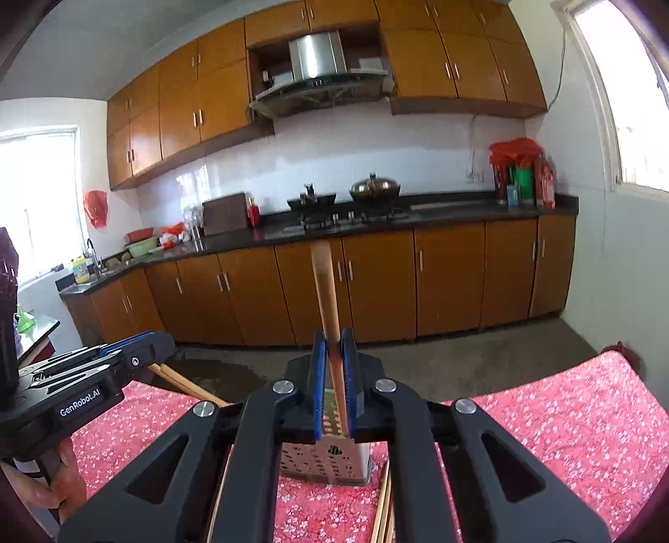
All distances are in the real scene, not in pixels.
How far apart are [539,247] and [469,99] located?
1016 mm

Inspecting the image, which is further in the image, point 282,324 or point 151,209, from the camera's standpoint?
point 151,209

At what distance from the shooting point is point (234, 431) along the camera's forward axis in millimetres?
64

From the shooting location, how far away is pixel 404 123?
161.3cm

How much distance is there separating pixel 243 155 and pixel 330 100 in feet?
2.699

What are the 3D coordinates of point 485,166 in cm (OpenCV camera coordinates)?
(116.1, -80.5, 161.9)

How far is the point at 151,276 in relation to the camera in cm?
162.6

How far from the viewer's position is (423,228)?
1288mm

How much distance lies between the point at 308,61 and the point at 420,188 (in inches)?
47.28

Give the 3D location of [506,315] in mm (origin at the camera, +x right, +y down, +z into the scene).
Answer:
(1116, 288, 1385)

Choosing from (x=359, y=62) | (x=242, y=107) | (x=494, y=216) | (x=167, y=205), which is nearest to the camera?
(x=494, y=216)

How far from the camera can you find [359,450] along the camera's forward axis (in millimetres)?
220

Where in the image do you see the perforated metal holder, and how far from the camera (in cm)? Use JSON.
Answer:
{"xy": [326, 462], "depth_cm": 24.2}

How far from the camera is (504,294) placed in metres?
1.340

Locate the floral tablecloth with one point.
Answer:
(565,418)

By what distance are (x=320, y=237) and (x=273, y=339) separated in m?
0.764

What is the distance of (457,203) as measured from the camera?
1691 millimetres

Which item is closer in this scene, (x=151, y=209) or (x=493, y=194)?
(x=493, y=194)

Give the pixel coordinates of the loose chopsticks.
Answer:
(387, 510)

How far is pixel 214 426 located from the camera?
5.9 cm
